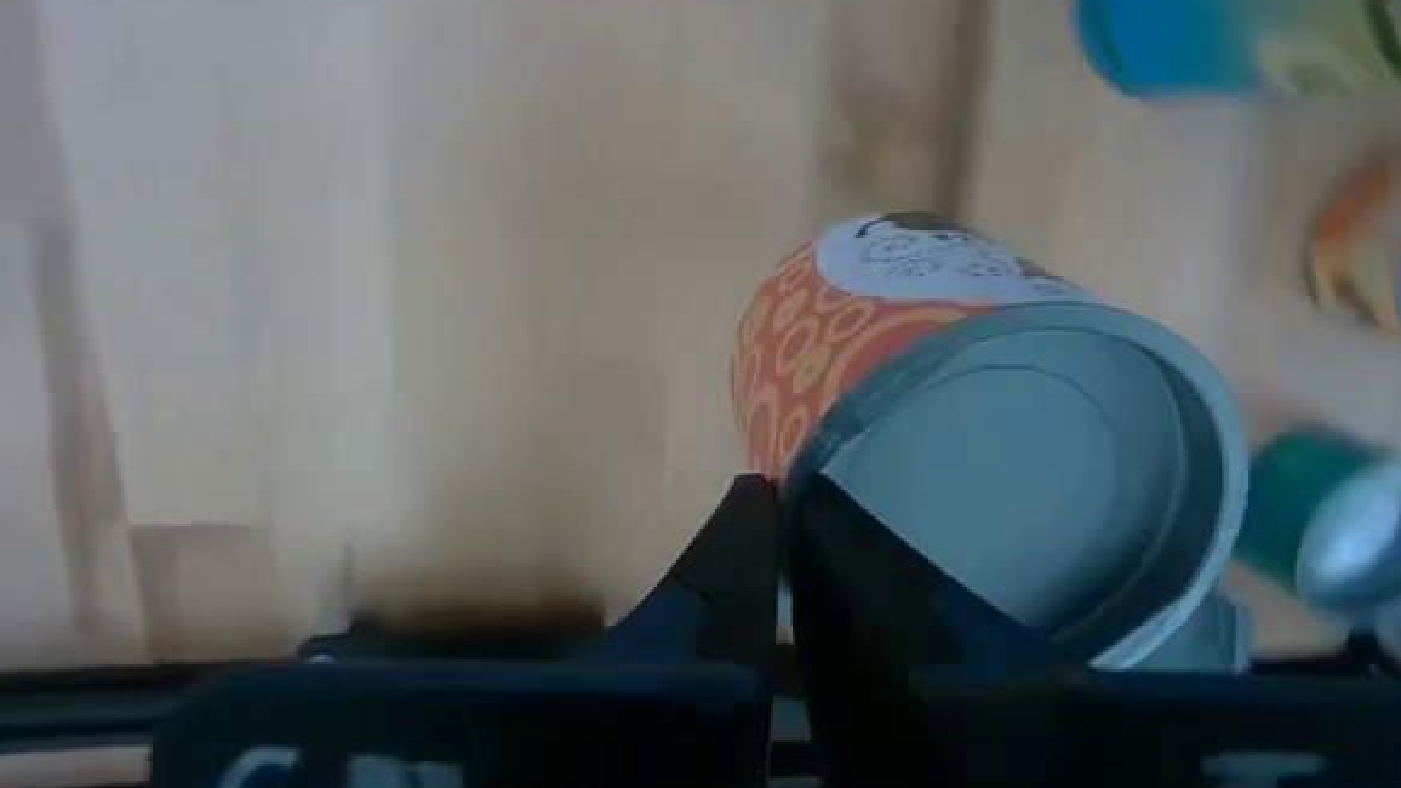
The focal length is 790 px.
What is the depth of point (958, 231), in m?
0.129
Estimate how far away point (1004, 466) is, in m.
0.116
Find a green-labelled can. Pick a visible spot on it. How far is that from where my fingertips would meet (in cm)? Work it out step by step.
Where the fingertips would meet: at (775, 508), depth ≈ 11.0 cm
Green-labelled can: at (1351, 512), depth ≈ 27.7 cm
Ahead = object depth − fingertip depth = 27.7 − 11.0 = 16.7 cm
Right of the fingertips ≈ 22.2 cm
Down from the fingertips ≈ 3.1 cm
Straight-line distance = √(ahead² + right² + down²) = √(16.7² + 22.2² + 3.1²) = 28.0 cm
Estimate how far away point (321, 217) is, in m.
0.255
